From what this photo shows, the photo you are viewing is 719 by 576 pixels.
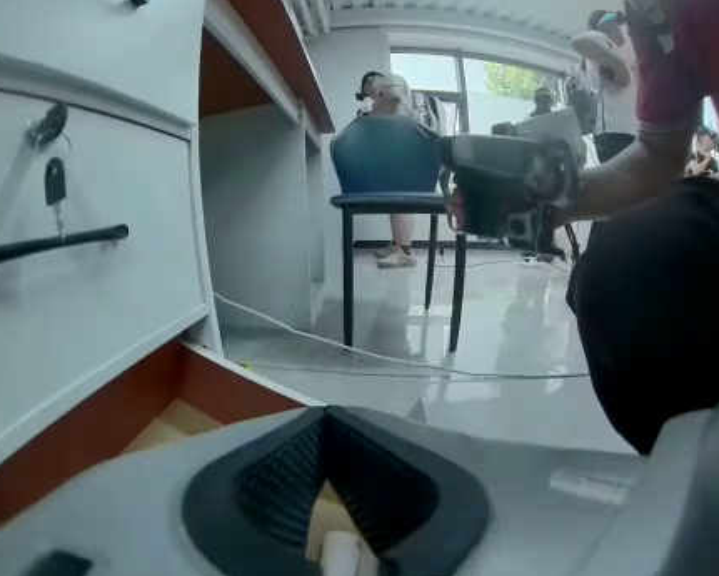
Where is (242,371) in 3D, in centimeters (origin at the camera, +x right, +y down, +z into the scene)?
(-12.9, 9.5, 25.6)

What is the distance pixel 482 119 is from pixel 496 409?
356.2 cm

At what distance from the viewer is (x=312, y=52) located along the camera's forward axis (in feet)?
7.24

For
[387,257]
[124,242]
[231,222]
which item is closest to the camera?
[124,242]

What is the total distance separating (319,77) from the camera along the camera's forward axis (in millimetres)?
2295

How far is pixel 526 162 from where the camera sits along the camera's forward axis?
0.571 feet

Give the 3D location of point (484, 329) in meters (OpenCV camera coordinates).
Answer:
(0.442, 0.145, 0.861)

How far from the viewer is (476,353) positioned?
71.1 cm

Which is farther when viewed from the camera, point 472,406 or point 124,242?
point 472,406

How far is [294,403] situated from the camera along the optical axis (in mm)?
255

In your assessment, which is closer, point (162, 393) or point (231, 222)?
point (162, 393)

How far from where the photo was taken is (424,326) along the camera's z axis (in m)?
0.90

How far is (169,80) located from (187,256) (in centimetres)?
16.7

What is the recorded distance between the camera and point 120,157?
119mm

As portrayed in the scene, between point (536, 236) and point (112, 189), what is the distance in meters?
0.35

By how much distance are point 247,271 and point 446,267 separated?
1.53m

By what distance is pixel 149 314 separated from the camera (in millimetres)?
161

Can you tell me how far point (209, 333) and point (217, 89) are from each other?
61.4 centimetres

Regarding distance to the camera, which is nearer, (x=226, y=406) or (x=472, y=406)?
(x=226, y=406)

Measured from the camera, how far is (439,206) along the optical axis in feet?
2.07

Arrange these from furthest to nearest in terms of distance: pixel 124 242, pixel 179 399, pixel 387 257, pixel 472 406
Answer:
1. pixel 387 257
2. pixel 472 406
3. pixel 179 399
4. pixel 124 242

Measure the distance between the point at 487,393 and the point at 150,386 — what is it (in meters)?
0.63

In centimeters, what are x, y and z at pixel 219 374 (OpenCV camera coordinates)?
(-15.8, 10.1, 25.1)
